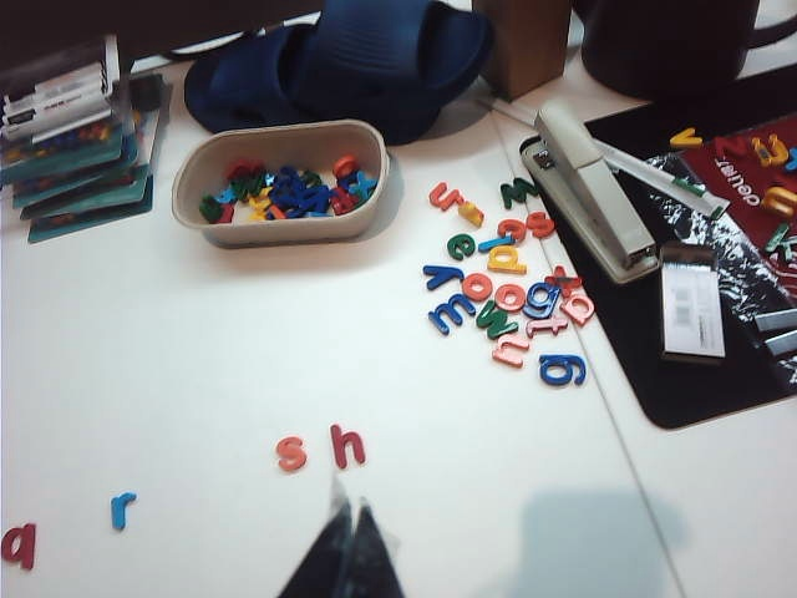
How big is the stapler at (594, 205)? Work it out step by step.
True span: about 15.0 cm
Edges: (537, 119), (641, 275)
Apparent span = sqrt((641 - 537)^2 + (275 - 119)^2) = 187 px
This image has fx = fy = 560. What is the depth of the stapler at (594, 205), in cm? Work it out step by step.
Distance from the camera = focal length * true span / apparent span = 560 * 15.0 / 187 = 44.9 cm
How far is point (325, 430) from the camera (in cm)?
41.8
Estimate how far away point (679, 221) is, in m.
0.451
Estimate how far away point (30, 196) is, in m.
0.557
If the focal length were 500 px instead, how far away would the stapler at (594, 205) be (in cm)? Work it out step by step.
Distance from the camera = focal length * true span / apparent span = 500 * 15.0 / 187 = 40.1 cm
